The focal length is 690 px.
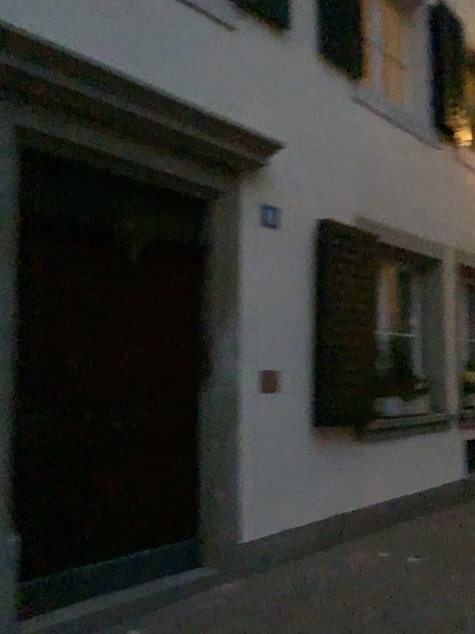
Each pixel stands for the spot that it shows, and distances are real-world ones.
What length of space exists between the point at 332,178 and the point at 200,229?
1.22 metres

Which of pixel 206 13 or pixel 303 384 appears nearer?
pixel 206 13

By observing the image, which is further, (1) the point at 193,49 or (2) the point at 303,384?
(2) the point at 303,384

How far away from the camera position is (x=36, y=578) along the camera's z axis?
132 inches

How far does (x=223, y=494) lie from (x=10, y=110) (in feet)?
8.20

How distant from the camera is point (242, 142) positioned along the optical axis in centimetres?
429

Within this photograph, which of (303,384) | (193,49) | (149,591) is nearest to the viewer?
(149,591)

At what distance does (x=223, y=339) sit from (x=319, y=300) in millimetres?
894

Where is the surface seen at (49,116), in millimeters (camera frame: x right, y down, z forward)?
(-906, -961, 3298)

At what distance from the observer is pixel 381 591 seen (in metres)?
4.06

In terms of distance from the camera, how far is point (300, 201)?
4.74 meters

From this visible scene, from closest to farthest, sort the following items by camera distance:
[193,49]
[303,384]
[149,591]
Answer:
[149,591] → [193,49] → [303,384]

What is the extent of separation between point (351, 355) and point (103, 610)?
2.37 m

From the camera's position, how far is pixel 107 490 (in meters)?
3.76

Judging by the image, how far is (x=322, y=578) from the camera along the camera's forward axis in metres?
4.26

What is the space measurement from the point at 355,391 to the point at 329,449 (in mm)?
467

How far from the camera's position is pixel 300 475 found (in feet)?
15.5

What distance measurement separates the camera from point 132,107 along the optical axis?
3585 mm

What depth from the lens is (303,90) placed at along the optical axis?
16.0ft

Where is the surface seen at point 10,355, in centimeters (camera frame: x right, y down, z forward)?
(-106, 18, 321)

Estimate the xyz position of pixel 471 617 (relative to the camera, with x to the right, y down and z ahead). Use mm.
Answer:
(1250, 1602, 3674)

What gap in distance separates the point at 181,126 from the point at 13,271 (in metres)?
1.29
